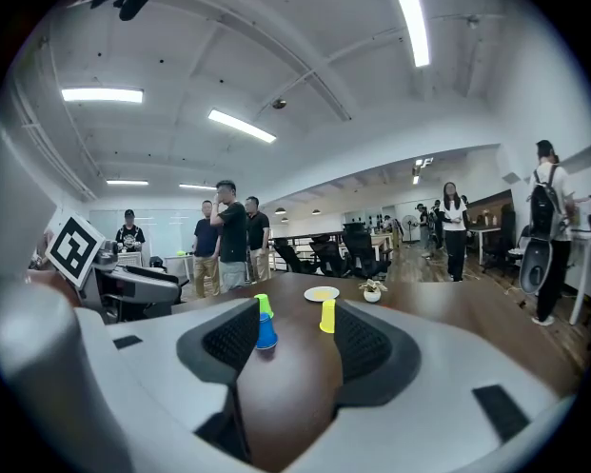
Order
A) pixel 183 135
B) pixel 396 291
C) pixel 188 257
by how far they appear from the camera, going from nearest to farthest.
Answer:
pixel 396 291 < pixel 183 135 < pixel 188 257

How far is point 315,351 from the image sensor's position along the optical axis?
0.962ft

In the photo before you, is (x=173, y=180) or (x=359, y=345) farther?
(x=173, y=180)

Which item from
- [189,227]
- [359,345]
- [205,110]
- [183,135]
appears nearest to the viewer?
[359,345]

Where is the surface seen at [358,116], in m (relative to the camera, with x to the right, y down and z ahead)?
(1.302, -2.469, 2.282)

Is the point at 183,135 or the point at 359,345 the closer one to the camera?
the point at 359,345

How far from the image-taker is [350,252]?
6.853 ft

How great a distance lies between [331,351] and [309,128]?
3864 millimetres

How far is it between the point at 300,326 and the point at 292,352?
0.110 metres

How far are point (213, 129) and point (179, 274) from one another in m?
4.377

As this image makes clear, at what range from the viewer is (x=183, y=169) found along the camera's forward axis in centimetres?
372.0

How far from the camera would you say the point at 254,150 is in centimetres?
368.7

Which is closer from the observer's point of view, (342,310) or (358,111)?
(342,310)

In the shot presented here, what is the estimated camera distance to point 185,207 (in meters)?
4.387

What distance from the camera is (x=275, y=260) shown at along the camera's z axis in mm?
4397

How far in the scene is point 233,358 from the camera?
0.066 m

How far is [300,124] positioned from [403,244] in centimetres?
544.7

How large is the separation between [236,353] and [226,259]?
1382mm

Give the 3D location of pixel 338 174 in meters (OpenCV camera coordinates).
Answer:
(0.898, -1.292, 2.788)

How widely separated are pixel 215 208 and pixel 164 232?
442.7cm

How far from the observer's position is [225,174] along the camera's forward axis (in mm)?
4691

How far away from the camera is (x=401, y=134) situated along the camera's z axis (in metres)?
1.869

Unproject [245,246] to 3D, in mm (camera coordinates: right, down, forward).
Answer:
(-511, 99, 1412)
